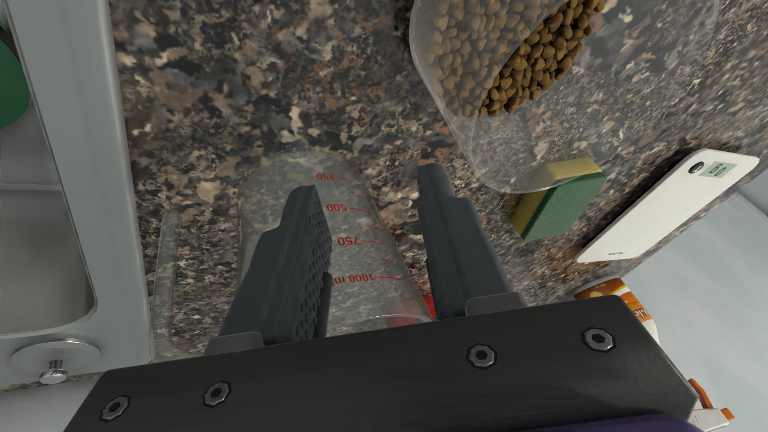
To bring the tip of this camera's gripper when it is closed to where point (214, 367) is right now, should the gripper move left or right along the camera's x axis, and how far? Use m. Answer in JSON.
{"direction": "left", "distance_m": 0.025}

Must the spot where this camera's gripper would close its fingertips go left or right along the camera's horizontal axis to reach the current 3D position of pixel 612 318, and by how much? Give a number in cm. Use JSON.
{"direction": "right", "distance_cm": 4.1}

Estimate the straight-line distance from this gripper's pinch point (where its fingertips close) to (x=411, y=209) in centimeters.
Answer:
22.4

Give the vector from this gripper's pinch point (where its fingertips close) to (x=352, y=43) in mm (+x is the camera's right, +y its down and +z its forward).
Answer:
(-14, -100, 77)

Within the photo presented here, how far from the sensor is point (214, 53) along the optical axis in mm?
210

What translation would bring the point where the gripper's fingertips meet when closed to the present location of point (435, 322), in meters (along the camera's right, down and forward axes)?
(0.014, 0.023, -0.087)

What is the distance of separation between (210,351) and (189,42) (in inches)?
7.24

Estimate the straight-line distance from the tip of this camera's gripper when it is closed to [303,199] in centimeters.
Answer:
2.9

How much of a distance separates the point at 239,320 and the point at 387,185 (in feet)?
0.840

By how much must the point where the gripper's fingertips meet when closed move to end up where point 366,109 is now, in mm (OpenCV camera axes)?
(-8, -71, 116)

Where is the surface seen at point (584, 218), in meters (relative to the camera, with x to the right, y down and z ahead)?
(0.270, 0.003, 0.511)

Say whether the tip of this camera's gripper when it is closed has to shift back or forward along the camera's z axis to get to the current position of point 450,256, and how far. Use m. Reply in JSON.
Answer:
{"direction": "back", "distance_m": 0.057}

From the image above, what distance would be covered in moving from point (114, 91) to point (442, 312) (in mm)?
220

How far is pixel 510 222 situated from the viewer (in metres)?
0.457

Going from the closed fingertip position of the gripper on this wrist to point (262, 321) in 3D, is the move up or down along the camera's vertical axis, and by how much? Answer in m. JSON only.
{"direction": "down", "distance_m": 0.029}

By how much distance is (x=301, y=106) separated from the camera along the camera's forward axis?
252mm

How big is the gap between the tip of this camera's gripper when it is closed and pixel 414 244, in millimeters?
278

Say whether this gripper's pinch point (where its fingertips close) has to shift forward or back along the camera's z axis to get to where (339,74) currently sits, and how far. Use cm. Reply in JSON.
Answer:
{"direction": "forward", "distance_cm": 8.9}

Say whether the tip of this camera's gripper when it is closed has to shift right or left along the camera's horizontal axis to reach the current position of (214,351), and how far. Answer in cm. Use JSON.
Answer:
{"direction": "left", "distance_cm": 3.1}

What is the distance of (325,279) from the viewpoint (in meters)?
0.133
